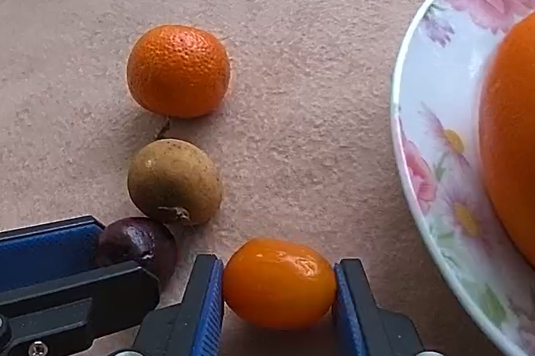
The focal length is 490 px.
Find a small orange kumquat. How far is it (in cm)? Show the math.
Location: (279, 284)
Edges: (270, 330), (288, 242)
Size in the image = √((288 - 270)² + (330 - 242)²) = 90 px
Actual size ≈ 2.2 cm
Distance from the camera = focal length × actual size / size in the image = 490 × 2.2 / 90 = 12.0 cm
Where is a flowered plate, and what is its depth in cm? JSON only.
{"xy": [435, 125], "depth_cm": 12.6}
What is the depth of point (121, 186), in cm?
16.8
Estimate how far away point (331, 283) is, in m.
0.113
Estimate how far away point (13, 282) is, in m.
0.127
